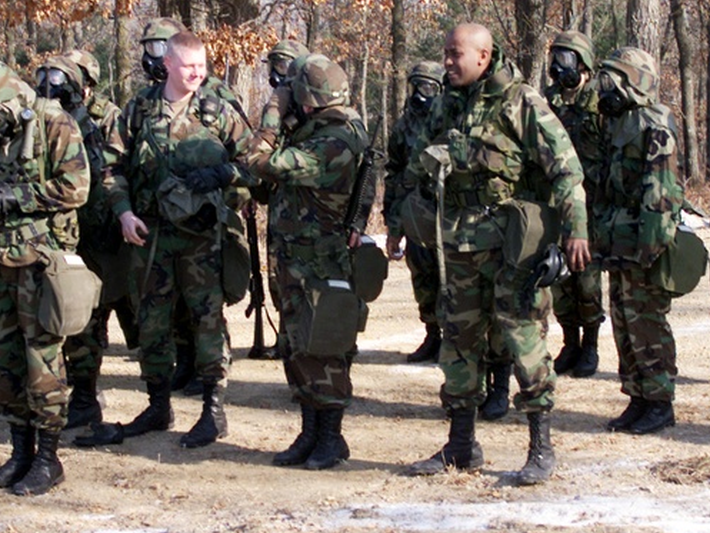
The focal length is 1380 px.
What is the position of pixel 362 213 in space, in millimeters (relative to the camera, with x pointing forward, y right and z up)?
(7523, 38, 288)

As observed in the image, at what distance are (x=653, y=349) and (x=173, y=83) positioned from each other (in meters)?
3.19

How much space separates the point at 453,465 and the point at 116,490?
5.83 feet

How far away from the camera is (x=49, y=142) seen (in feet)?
22.7

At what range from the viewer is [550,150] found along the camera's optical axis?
6.87 meters

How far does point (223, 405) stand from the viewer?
8552mm

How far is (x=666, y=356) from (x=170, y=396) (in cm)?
315

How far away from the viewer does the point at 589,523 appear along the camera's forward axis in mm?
6425

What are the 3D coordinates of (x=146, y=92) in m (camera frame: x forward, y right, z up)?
(8.32, -1.26, 1.05)

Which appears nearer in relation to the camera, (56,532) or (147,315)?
(56,532)

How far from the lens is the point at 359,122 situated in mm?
7292

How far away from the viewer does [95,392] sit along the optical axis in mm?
8486

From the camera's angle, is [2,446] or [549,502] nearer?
[549,502]

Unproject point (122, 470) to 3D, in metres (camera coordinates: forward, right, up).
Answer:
(7.60, -1.28, -1.12)

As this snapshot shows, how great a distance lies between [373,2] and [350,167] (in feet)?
32.0

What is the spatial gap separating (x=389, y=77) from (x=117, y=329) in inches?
1087

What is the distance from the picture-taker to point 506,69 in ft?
23.2

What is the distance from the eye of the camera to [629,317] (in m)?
8.10

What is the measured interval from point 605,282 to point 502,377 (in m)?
4.87

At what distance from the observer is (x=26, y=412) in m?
7.05

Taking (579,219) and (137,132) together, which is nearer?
(579,219)
